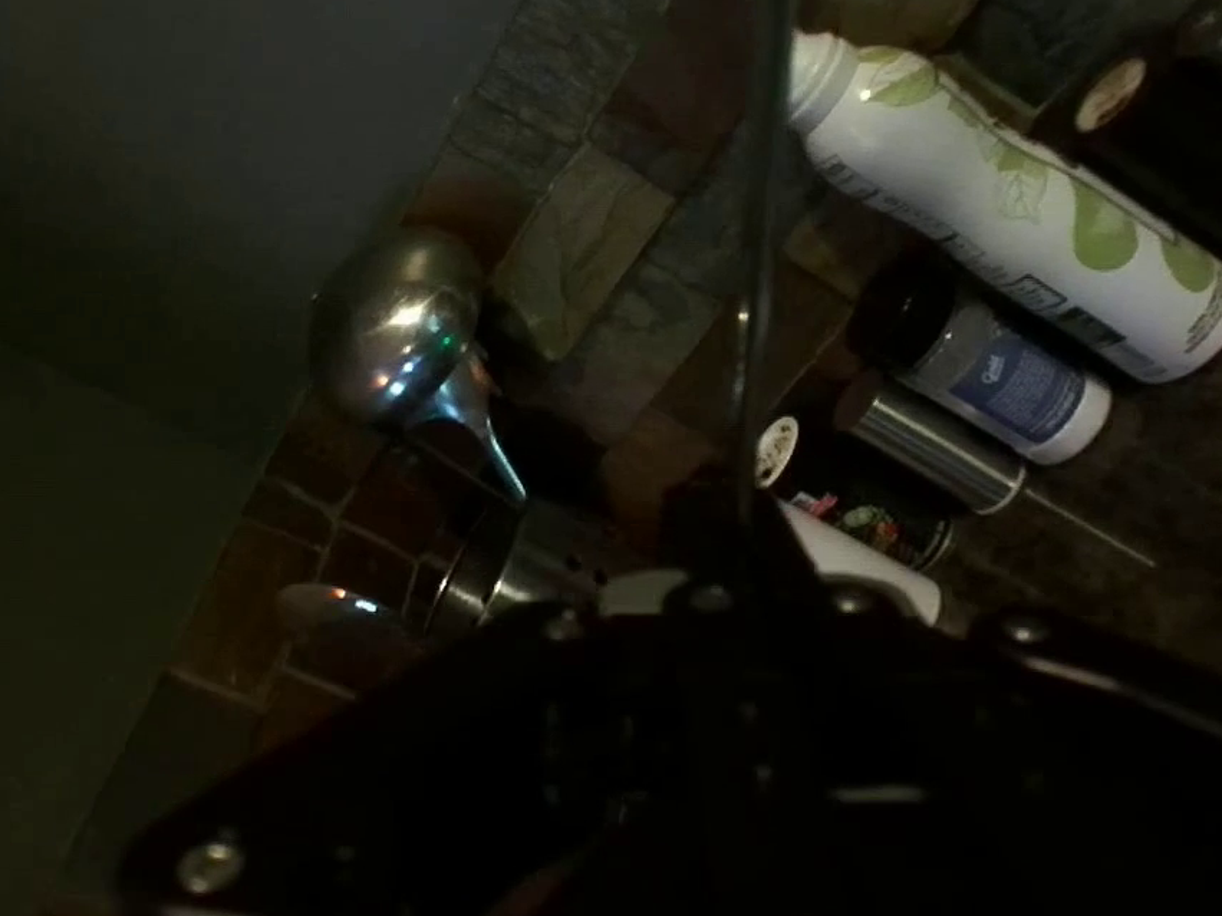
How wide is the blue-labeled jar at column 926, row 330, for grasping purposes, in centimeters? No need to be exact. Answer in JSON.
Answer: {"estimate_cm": 4}
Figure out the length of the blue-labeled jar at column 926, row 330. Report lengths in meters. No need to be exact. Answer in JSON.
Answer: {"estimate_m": 0.11}
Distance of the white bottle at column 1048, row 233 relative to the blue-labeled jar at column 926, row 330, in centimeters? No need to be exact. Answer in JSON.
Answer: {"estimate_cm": 6}
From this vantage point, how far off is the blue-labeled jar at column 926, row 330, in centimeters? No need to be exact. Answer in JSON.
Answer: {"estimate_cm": 42}
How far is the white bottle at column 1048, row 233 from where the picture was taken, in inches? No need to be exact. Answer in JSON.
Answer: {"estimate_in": 15}
